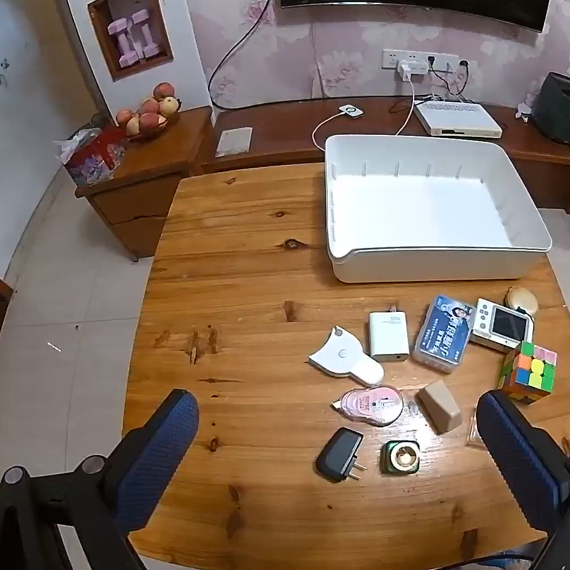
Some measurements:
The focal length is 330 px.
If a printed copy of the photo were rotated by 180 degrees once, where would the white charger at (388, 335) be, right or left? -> left
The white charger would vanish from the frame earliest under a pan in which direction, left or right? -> left
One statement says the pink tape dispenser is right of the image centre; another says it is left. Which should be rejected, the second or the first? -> the second
